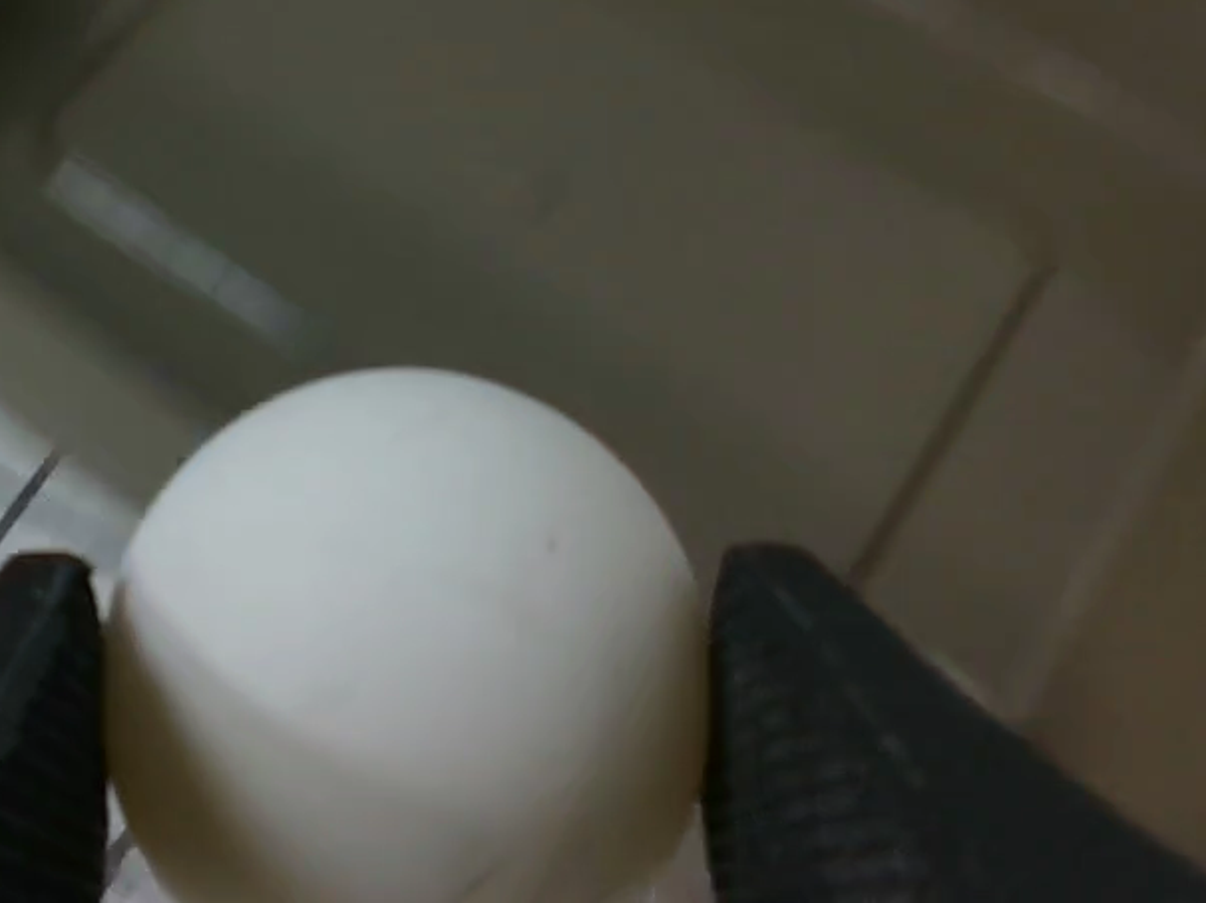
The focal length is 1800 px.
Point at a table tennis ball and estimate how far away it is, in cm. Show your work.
Pixel: (406, 621)
Opposite edges: (108, 636), (699, 636)
Apparent size = 699 - 108 = 591 px
Real size ≈ 3.6 cm
Distance from the camera = focal length · real size / apparent size = 1800 · 3.6 / 591 = 11.0 cm
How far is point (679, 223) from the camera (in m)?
0.34
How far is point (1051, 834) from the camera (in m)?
0.08
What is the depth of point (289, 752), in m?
0.10
